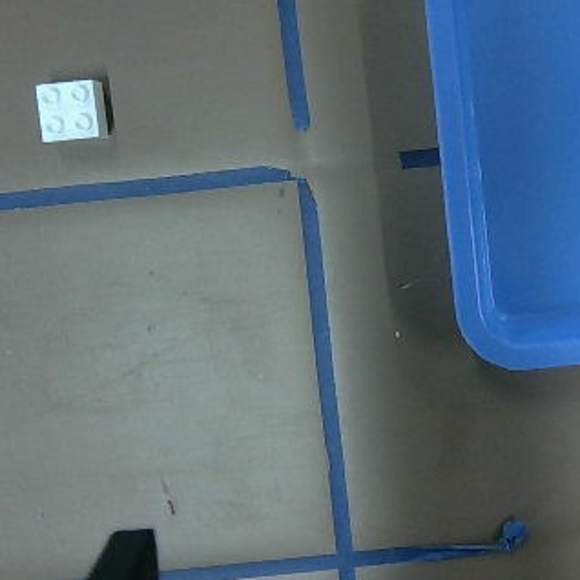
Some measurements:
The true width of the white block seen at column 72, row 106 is 0.036 metres.
